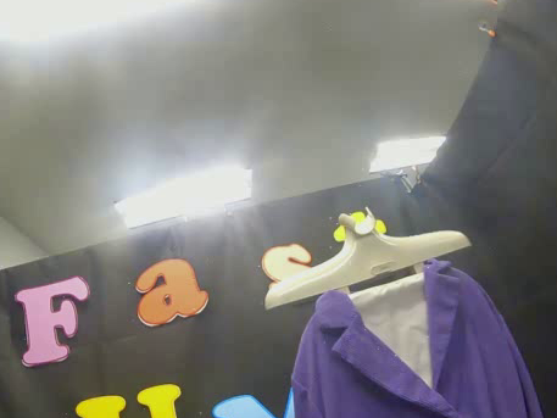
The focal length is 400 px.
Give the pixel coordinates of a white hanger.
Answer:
(363, 263)

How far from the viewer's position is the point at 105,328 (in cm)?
103.8

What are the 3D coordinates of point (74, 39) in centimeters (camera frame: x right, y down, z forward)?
(-82.2, -98.1, 157.5)

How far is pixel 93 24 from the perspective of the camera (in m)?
1.564

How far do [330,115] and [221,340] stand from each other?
2.212m

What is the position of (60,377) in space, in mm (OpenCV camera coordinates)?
(-602, 546, 910)

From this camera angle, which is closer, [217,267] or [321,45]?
[217,267]

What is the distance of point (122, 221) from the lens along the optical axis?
9.799ft

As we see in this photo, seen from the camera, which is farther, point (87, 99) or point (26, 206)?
point (26, 206)

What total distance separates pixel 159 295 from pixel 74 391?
1.383 ft

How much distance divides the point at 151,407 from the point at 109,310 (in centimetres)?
36.7

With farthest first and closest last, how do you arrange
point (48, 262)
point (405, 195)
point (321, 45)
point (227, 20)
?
point (321, 45)
point (227, 20)
point (405, 195)
point (48, 262)

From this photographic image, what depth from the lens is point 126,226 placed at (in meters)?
3.040

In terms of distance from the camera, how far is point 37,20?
54.48 inches

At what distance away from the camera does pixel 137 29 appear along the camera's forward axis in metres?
1.706

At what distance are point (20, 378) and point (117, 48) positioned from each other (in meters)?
1.745

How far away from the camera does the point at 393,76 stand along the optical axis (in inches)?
104.32

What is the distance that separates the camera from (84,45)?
1.635 m
